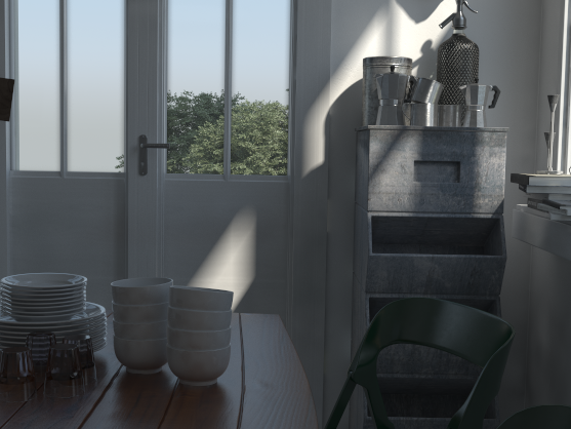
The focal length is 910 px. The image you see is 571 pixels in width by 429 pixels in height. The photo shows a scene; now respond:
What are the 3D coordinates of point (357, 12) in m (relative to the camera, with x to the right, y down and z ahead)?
(0.31, -0.86, 3.91)

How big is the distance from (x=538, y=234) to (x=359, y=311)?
753 mm

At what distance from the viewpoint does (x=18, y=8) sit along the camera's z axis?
3.97 meters

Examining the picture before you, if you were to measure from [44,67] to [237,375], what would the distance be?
236 cm

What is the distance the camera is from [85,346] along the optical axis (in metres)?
8.83

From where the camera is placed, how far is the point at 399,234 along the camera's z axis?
11.4ft

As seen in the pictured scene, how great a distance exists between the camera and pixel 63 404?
1808 mm

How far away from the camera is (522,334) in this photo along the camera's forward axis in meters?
4.02

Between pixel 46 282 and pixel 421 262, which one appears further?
pixel 421 262

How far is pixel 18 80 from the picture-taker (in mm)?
3990

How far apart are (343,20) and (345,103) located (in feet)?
1.16

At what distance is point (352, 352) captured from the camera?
153 inches

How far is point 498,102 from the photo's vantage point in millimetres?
3939

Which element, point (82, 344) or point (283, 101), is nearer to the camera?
point (283, 101)

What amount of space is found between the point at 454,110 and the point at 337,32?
658 millimetres

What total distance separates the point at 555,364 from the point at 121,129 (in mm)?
2079

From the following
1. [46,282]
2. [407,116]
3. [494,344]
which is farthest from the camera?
[407,116]

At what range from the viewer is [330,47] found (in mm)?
3904

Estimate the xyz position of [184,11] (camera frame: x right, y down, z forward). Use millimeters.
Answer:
(-442, -881, 3970)

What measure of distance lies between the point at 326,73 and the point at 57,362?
1258 cm

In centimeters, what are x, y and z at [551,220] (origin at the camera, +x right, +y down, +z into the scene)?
(92, 2, 314)

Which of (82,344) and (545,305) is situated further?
(82,344)

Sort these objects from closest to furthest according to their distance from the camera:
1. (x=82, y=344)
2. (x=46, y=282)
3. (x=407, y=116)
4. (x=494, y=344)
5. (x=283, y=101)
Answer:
(x=46, y=282), (x=494, y=344), (x=407, y=116), (x=283, y=101), (x=82, y=344)
